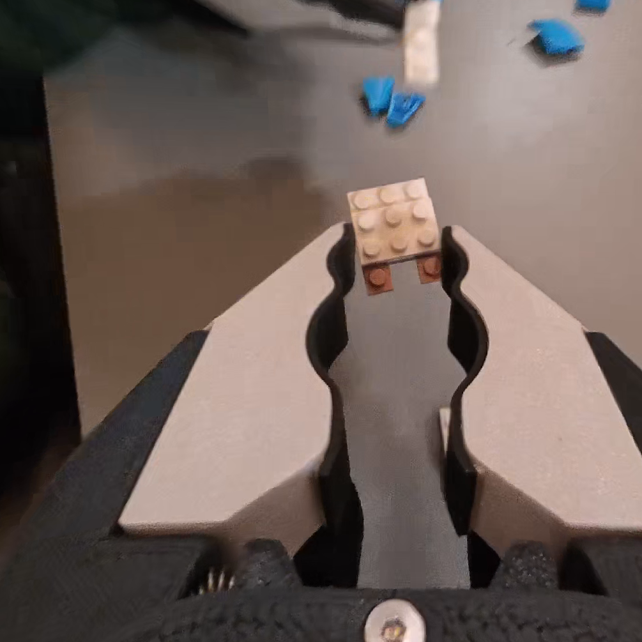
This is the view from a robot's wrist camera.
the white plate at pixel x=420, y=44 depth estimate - 123 mm
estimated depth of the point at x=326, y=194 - 222 mm
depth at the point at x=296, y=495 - 72 mm
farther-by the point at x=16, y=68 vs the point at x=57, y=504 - 203 mm
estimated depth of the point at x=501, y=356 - 86 mm
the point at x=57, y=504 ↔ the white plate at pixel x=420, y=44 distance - 121 mm
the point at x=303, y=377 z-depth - 88 mm
